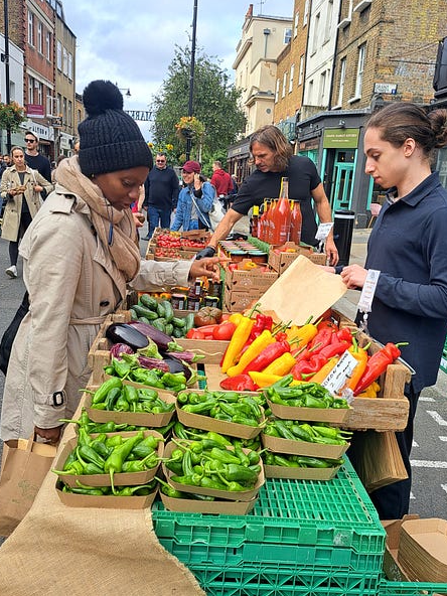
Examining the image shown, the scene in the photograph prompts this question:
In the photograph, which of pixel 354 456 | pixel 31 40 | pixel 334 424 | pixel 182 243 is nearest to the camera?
pixel 334 424

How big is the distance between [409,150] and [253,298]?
170 cm

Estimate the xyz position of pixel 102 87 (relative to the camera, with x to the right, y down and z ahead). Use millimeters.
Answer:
(-584, -1015, 2730)

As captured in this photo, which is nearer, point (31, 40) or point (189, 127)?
point (189, 127)

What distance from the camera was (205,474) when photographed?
1.86 m

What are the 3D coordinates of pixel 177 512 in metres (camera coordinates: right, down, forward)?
(-0.15, 0.70, 1.83)

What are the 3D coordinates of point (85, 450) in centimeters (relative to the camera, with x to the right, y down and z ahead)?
(-47, 52, 190)

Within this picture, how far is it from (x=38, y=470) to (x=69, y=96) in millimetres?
54227

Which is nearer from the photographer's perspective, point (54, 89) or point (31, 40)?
point (31, 40)

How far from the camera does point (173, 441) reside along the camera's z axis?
2012 millimetres

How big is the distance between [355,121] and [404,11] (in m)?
3.90

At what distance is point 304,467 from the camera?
2.11 m

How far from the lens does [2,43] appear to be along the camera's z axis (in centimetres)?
3048

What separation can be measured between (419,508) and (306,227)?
9.39 ft

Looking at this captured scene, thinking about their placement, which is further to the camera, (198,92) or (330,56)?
(198,92)

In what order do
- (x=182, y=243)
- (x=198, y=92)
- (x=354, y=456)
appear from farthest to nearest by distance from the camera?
1. (x=198, y=92)
2. (x=182, y=243)
3. (x=354, y=456)

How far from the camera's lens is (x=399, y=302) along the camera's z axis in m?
2.74

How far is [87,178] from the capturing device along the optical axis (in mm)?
2653

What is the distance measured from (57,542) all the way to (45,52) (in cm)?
4578

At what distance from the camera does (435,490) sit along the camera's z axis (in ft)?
14.0

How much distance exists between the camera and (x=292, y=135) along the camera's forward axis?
96.0 ft

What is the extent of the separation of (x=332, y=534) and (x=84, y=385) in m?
1.49

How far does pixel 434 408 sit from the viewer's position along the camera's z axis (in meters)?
5.92
